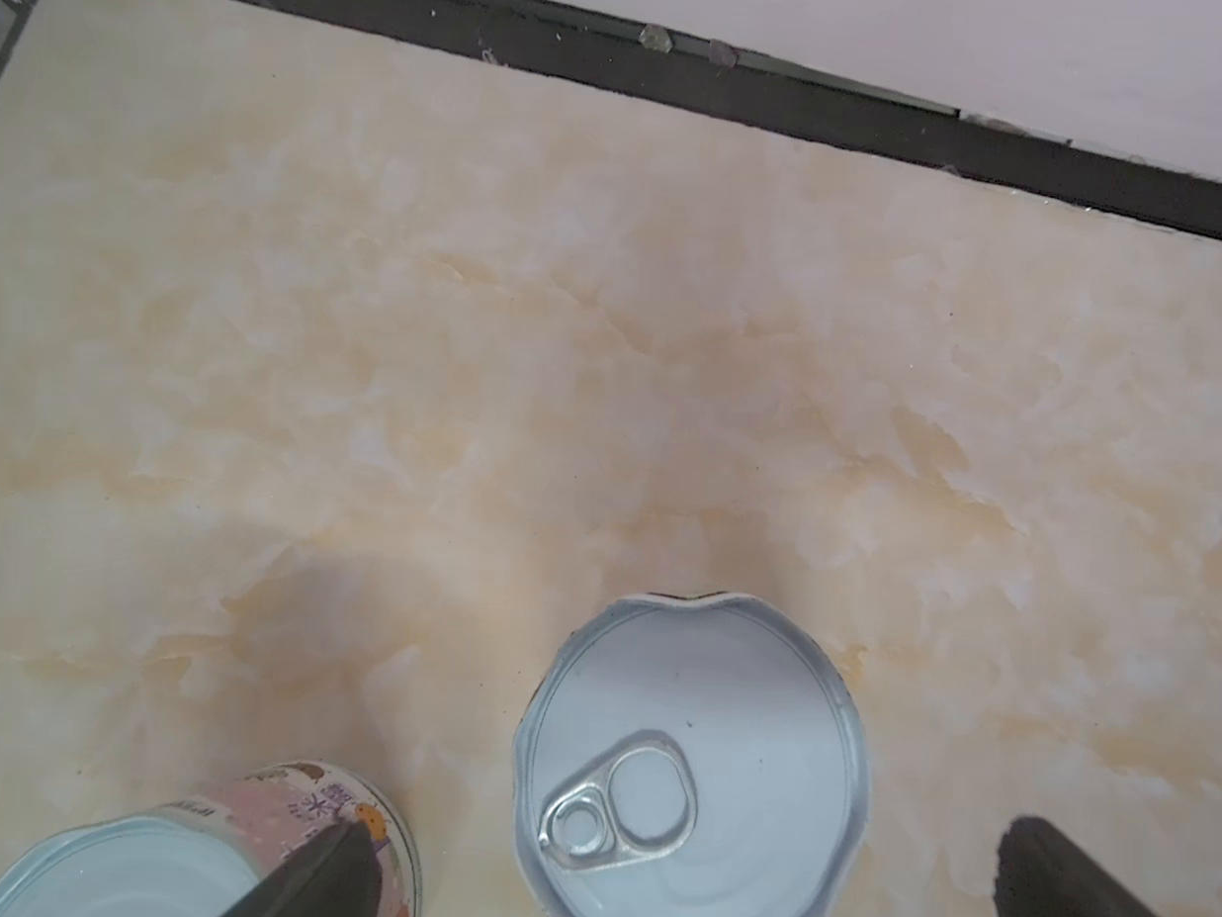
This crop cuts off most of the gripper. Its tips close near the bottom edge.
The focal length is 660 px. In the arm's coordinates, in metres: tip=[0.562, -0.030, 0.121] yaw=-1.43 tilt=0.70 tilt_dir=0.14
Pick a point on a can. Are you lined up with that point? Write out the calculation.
Can: at (691, 779)
Going straight down, the gripper lands at: (673, 802)
Gap right in the picture ≈ 0.004 m
Gap up in the picture ≈ 0.005 m
Picture right, in the arm's axes = (cos(yaw), sin(yaw)) = (cos(-1.43), sin(-1.43)) = (0.140, -0.990)
Picture up, in the arm's axes = (-sin(yaw), cos(yaw)) = (0.990, 0.140)
Move = gap right · picture right + gap up · picture up = 0.004 · (0.140, -0.990) + 0.005 · (0.990, 0.140) = (0.006, -0.003) m
Goal = tip + move = (0.562, -0.030) + (0.006, -0.003) = (0.568, -0.033) m
Distance to move = √(0.006² + (-0.003)²) = 0.007 m
Lined up (within 0.02 m)? 0.007 < 0.02, so yes
